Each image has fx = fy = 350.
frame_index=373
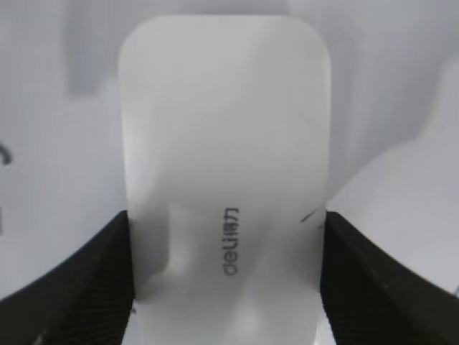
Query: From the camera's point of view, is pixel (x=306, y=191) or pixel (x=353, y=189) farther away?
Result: pixel (x=353, y=189)
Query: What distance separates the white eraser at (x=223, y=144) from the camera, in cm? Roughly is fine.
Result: approximately 10 centimeters
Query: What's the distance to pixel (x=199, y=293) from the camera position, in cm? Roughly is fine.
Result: approximately 12 centimeters
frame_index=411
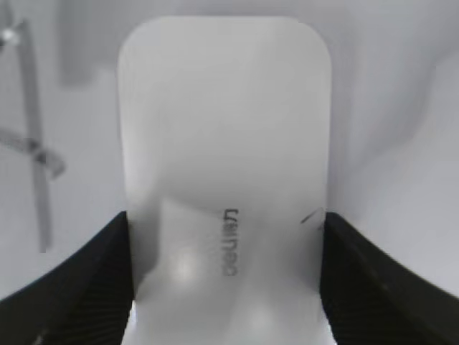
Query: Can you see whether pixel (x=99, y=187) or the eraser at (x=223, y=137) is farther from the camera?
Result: pixel (x=99, y=187)
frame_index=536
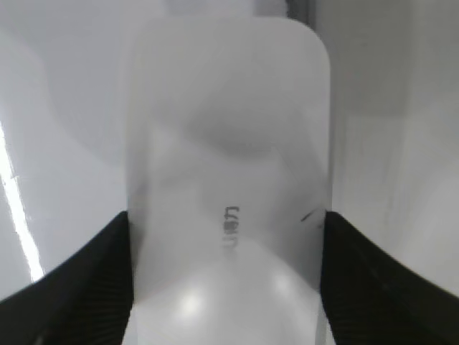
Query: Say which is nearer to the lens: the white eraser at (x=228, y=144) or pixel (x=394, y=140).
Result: the white eraser at (x=228, y=144)
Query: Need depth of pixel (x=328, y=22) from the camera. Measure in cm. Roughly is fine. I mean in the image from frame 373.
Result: approximately 12 centimeters
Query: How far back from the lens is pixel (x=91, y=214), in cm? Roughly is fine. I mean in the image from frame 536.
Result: approximately 21 centimeters
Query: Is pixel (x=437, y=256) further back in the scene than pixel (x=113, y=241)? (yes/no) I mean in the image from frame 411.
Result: yes
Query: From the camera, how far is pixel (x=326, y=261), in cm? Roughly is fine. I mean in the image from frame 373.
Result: approximately 11 centimeters
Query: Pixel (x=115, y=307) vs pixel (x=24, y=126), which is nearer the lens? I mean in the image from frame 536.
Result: pixel (x=115, y=307)
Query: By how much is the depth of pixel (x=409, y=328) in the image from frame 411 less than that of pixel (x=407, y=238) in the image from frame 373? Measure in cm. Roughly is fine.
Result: 9 centimeters
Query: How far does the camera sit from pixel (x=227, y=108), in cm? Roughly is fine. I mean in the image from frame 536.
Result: approximately 10 centimeters
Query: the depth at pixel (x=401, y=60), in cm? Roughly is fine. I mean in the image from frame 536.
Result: approximately 19 centimeters
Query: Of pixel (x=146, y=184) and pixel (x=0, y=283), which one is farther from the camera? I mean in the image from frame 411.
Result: pixel (x=0, y=283)
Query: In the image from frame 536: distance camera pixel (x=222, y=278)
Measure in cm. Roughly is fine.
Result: approximately 12 centimeters
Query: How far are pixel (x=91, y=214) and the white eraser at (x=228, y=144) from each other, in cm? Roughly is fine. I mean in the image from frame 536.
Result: approximately 14 centimeters
